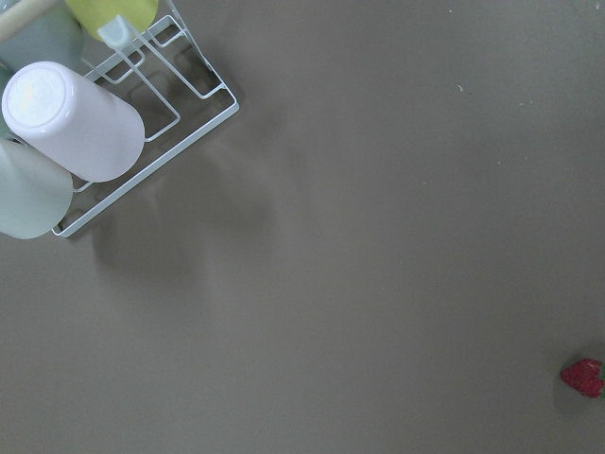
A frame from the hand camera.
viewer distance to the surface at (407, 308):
407 millimeters
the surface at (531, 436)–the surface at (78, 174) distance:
441 millimeters
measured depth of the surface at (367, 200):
427 millimeters
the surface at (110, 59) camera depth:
462 millimeters
